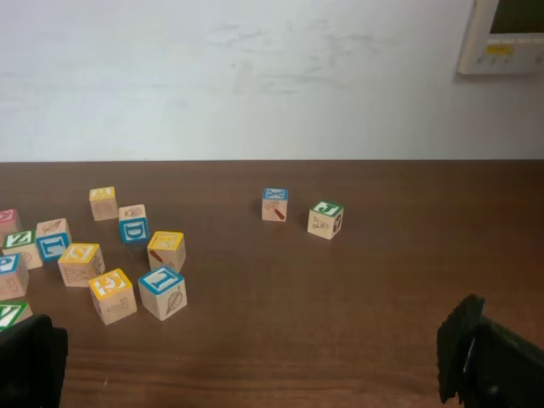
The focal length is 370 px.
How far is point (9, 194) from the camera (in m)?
0.536
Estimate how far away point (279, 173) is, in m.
0.585
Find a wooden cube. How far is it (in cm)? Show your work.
Location: (163, 294)
Opposite edges: (150, 272), (176, 311)
Size in the image = sqrt((176 - 150)**2 + (311 - 272)**2) = 47 px
Physical size ~ 4.1 cm
Depth = focal length * physical size / size in the image = 370 * 4.1 / 47 = 32.3 cm
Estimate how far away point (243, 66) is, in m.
0.559
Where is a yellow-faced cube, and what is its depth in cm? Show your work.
Location: (113, 292)
Opposite edges: (104, 273), (122, 317)
Size in the image = sqrt((122 - 104)**2 + (317 - 273)**2) = 48 px
Physical size ~ 4.2 cm
Depth = focal length * physical size / size in the image = 370 * 4.2 / 48 = 32.4 cm
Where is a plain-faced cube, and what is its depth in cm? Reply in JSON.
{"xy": [5, 273], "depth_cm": 33.6}
